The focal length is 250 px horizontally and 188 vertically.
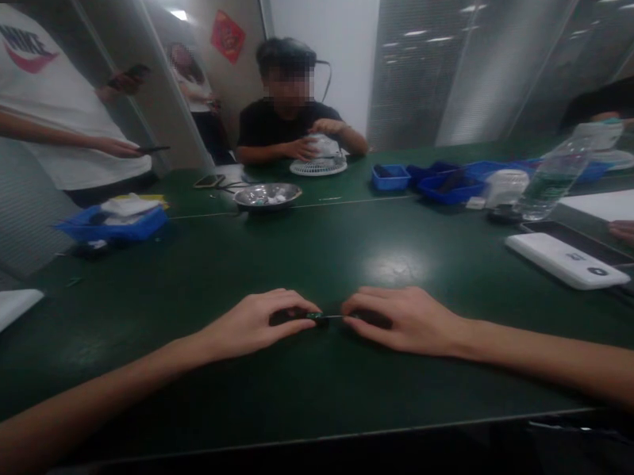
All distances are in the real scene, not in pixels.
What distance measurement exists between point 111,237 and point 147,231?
0.085 metres

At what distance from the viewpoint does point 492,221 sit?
0.574 meters

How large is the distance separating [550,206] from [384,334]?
558 millimetres

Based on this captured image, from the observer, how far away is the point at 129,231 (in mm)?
585

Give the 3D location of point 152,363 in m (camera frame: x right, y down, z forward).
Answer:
(-0.165, 0.169, 0.235)

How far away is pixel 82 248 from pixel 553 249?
0.958m

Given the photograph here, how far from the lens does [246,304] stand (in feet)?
0.933

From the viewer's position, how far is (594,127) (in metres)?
0.464

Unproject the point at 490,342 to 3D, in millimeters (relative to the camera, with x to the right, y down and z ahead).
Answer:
(177, 143, 249)

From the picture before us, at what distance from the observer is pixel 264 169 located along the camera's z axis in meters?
1.013

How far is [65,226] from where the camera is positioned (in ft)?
1.944

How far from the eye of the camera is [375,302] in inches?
11.07

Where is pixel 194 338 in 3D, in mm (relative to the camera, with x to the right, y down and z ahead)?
(-134, 148, 258)

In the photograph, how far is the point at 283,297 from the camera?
30.9cm

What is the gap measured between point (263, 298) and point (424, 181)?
633mm

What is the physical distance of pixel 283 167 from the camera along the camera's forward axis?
99.3cm
